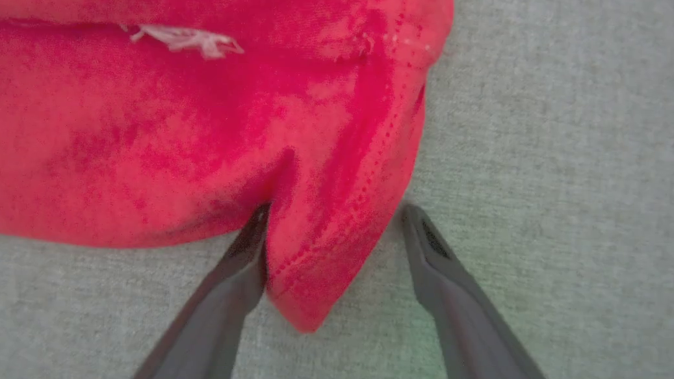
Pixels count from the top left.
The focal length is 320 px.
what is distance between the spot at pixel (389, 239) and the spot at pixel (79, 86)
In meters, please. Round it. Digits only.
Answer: 0.11
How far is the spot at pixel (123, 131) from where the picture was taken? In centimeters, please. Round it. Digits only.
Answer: 10
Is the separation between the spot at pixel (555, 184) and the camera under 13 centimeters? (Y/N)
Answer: Y
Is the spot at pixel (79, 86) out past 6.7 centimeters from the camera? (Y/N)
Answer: Y
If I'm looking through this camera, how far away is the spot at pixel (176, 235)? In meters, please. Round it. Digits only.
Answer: 0.10
